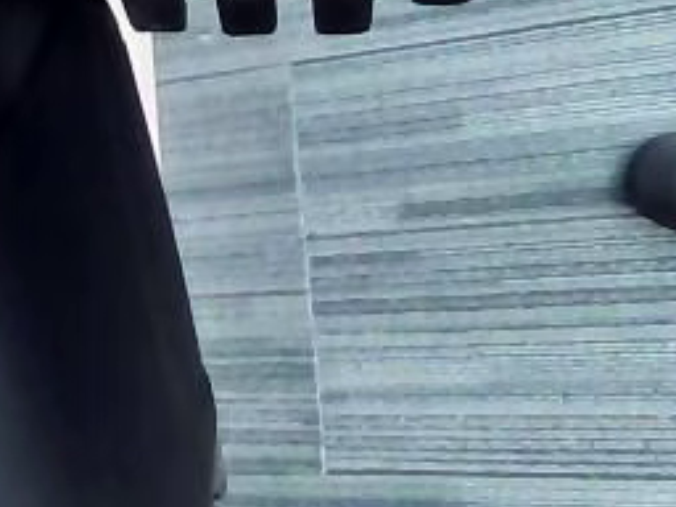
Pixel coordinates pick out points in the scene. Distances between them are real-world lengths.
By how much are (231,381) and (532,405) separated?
222 millimetres

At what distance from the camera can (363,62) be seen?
59.7cm

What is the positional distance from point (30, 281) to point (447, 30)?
1.850ft

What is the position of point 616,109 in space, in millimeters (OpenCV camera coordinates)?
(193, -101, 569)

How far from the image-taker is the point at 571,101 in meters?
0.573

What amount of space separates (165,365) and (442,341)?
544 millimetres

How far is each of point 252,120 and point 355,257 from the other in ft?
0.437

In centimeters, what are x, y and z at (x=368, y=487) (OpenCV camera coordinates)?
(2.0, 17.0, 62.4)

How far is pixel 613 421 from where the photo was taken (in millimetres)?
589

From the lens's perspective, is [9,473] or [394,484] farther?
[394,484]

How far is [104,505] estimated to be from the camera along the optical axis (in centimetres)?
6.4

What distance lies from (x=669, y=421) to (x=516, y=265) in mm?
139

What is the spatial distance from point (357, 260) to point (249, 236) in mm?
87

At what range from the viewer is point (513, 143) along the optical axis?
58.3cm

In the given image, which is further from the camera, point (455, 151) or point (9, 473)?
point (455, 151)

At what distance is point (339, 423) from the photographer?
0.624 metres

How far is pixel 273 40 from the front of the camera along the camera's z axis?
60.7 centimetres

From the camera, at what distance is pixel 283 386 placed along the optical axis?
2.064ft

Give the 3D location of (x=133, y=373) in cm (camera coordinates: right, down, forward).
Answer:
(-1.7, 1.0, 6.6)

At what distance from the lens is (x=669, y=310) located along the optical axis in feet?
1.888
